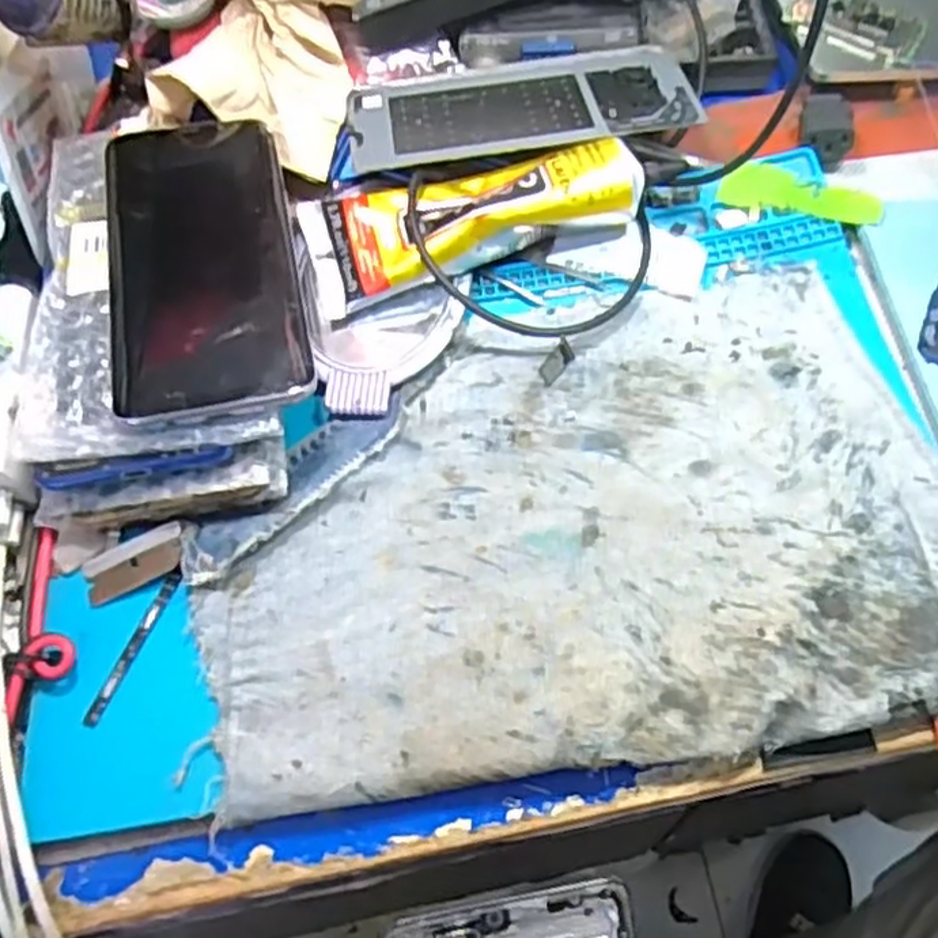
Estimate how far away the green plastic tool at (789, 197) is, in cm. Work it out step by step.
Edge pixels: (720, 182), (882, 206)
Physical size across the line of sight ≈ 7.5 cm
Size in pixels = √((882 - 720)² + (206 - 182)²) = 164 px
Focal length ≈ 860 px
Distance = focal length · physical size / size in pixels = 860 · 7.5 / 164 = 39.3 cm
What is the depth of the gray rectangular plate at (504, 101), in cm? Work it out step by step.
Edge pixels: (348, 130), (690, 81)
Physical size across the line of sight ≈ 16.2 cm
Size in pixels = √((690 - 348)² + (130 - 81)²) = 345 px
Distance = focal length · physical size / size in pixels = 860 · 16.2 / 345 = 40.4 cm
